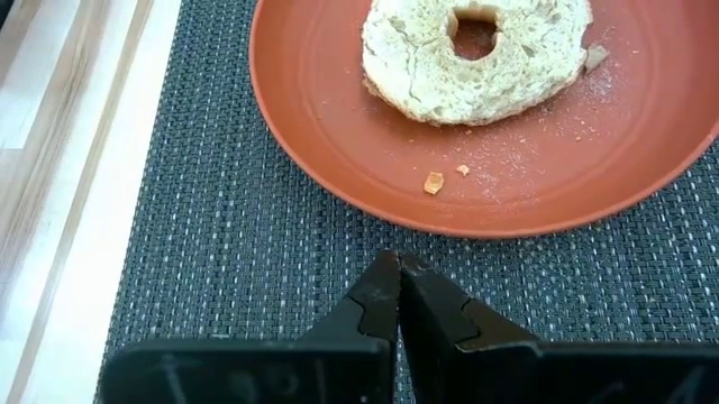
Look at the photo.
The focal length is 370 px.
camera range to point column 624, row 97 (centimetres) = 15.9
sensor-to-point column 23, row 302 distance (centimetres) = 17.7
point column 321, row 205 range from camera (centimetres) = 16.9
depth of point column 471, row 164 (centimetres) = 15.8
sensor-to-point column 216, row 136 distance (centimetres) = 19.2
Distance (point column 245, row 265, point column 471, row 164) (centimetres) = 11.0
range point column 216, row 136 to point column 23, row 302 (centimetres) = 12.3
